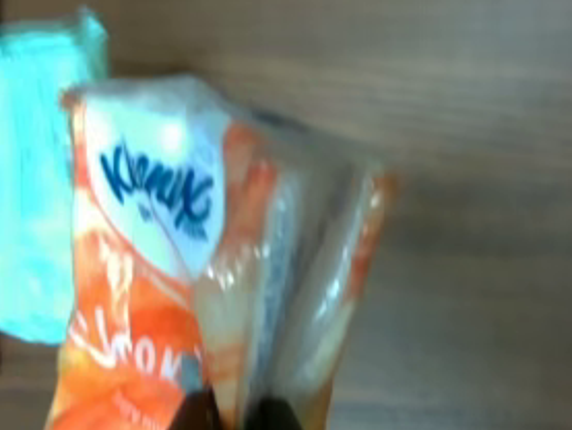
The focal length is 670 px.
Of point [160, 242] and point [515, 203], is the latter farther from the camera? Answer yes or no. Answer: yes
What is the distance between the camera and point [539, 354]? Answer: 31.7 cm
How far is point [544, 58] from me, looking through this camera? Answer: 30.4 cm
